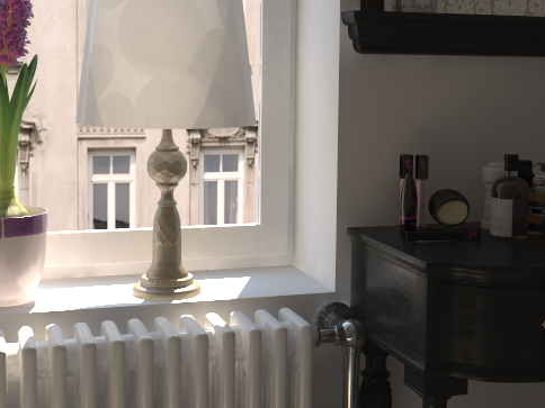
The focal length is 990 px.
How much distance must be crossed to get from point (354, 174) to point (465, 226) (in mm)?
249

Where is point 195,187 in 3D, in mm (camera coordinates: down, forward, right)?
(-37, 2110, -162)

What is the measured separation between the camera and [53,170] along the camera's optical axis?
202 centimetres

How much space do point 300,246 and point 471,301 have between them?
60cm

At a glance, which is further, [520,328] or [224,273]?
[224,273]

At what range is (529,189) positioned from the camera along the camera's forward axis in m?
1.89

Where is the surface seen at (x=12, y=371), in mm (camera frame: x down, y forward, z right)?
(275, 1675, -427)

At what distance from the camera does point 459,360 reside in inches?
64.7

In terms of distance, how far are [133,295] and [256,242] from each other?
0.34 meters

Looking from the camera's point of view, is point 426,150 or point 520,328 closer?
point 520,328

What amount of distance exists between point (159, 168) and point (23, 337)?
401mm

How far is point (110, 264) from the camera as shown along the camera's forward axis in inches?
82.5

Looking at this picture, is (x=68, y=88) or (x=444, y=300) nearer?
(x=444, y=300)

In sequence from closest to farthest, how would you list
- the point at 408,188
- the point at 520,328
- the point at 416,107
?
the point at 520,328
the point at 408,188
the point at 416,107

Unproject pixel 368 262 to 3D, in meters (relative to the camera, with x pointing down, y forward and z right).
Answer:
(0.11, 1.87, 0.18)

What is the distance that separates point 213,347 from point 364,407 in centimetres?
36

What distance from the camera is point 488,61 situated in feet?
6.53

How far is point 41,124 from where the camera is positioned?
2000 mm

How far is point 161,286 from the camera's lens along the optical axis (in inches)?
74.8

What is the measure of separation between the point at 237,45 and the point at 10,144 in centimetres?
45

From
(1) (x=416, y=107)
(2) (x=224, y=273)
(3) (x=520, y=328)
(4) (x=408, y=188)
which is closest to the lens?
(3) (x=520, y=328)

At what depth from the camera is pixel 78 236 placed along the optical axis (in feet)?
6.70

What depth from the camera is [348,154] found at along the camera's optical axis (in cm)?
193
